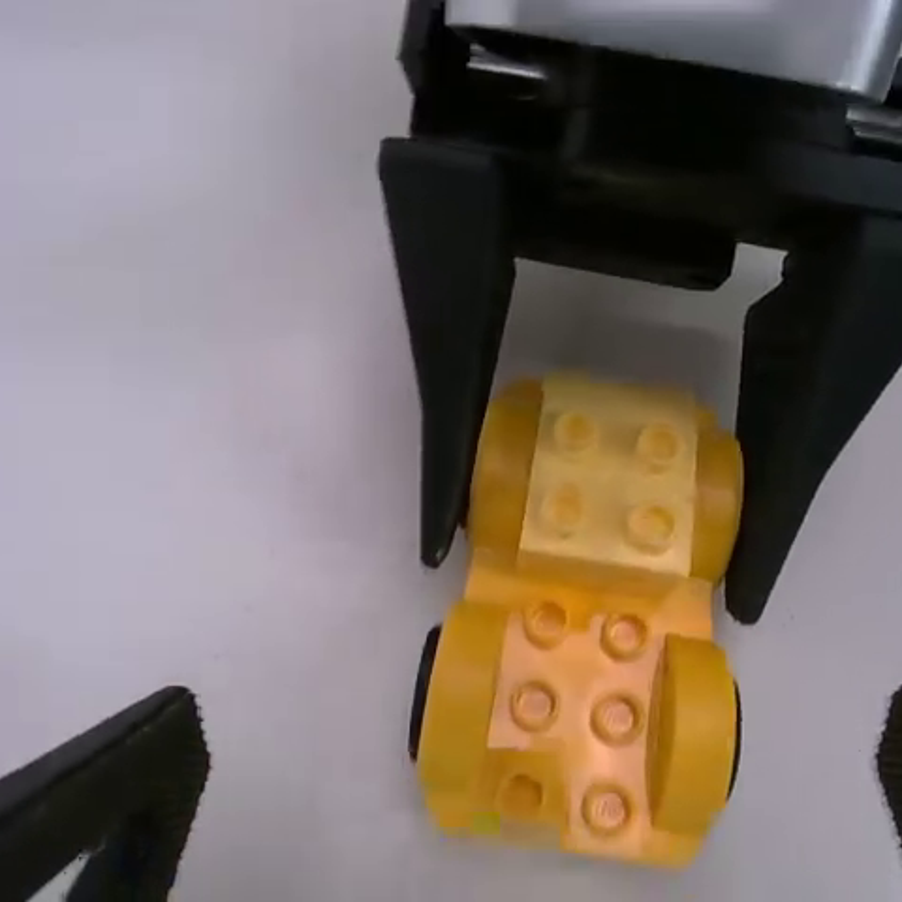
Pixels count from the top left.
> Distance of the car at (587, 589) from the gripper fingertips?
52 mm
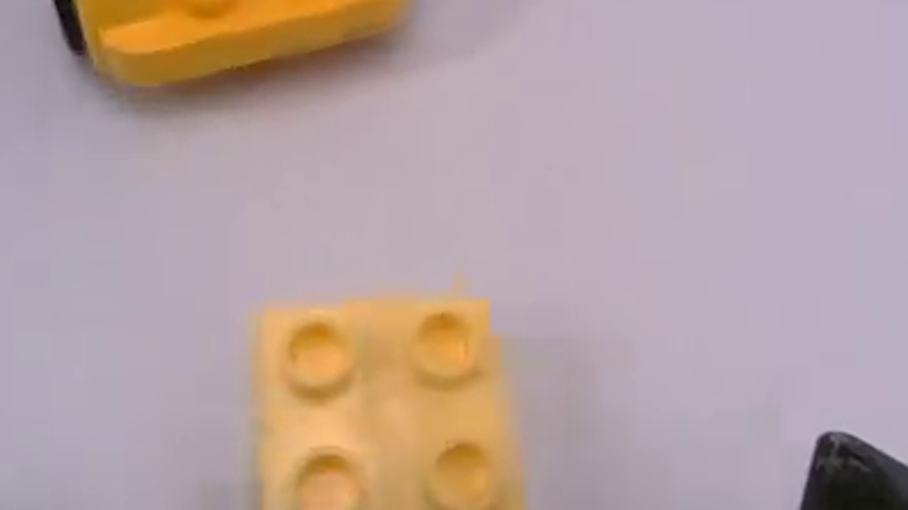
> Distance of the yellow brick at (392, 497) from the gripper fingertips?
9 mm
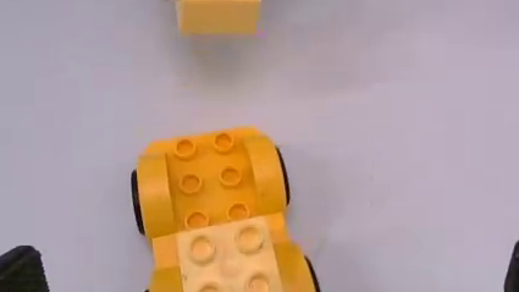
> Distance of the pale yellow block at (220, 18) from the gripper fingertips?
118 mm
